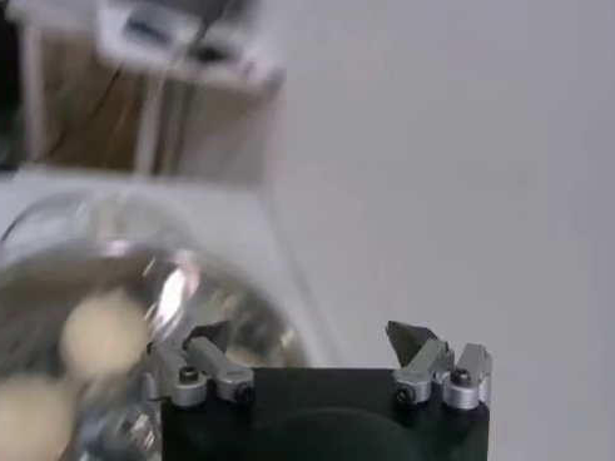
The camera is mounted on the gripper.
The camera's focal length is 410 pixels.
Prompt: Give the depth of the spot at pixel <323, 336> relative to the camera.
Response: roughly 26.0 inches

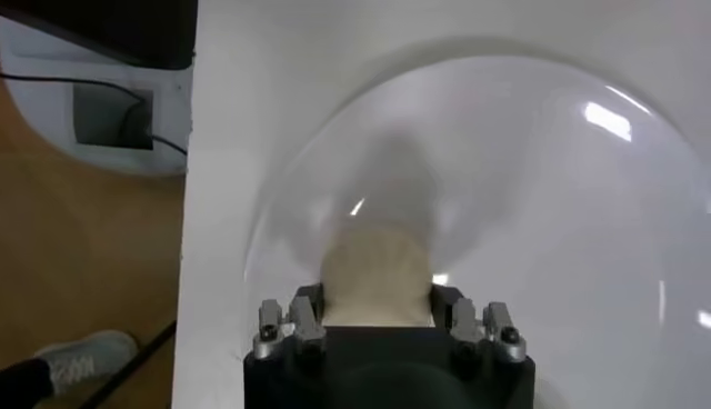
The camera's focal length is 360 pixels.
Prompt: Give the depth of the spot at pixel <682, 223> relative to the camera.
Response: roughly 9.2 inches

